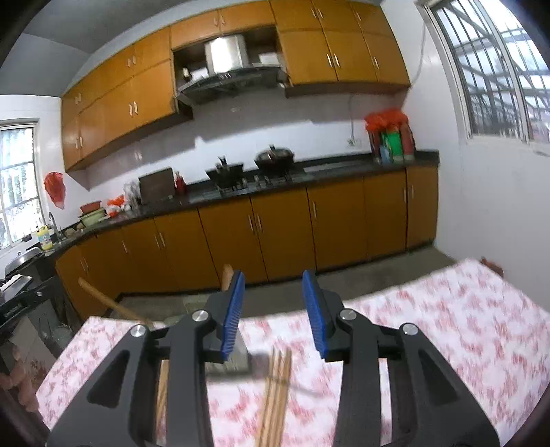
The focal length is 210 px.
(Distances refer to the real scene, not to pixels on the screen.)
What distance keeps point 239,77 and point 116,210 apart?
1788 mm

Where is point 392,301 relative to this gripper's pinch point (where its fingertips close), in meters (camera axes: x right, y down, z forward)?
(0.265, 0.136, 0.270)

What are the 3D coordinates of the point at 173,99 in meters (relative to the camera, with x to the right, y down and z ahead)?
(-0.797, -0.992, 1.333)

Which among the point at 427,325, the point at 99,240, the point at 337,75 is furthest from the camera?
the point at 99,240

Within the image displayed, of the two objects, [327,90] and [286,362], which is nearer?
[286,362]

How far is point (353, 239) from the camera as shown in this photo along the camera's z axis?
4.916 ft

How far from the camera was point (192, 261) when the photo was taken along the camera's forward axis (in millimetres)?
1531

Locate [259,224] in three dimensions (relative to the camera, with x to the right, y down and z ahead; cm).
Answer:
(-9.9, 0.0, 144.5)

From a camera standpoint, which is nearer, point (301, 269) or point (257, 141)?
point (301, 269)

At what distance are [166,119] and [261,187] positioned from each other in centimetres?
104.6

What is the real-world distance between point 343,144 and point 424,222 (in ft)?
3.349

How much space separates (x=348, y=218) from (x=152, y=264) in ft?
5.218

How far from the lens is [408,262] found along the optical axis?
1.467 m

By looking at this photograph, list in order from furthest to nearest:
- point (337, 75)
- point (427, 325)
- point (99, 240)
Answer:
point (99, 240)
point (337, 75)
point (427, 325)

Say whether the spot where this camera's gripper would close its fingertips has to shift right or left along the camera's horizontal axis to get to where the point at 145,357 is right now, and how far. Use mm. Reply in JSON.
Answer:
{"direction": "left", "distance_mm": 50}

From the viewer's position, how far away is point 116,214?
1774 millimetres

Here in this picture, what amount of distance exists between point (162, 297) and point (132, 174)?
132.3cm

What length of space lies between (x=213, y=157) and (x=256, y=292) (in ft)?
4.110

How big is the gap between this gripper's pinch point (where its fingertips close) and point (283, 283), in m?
1.570

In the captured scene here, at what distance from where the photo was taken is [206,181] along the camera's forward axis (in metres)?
1.900

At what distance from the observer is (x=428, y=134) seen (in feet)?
4.368

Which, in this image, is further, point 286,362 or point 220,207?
point 220,207

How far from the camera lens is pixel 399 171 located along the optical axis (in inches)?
52.53

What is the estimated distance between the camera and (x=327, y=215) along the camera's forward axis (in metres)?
1.435

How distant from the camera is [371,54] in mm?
1215

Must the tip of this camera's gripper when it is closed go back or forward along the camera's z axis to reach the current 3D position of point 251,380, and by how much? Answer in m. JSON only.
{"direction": "forward", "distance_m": 0.156}

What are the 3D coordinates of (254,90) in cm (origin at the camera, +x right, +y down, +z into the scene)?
(-16.9, -121.7, 164.3)
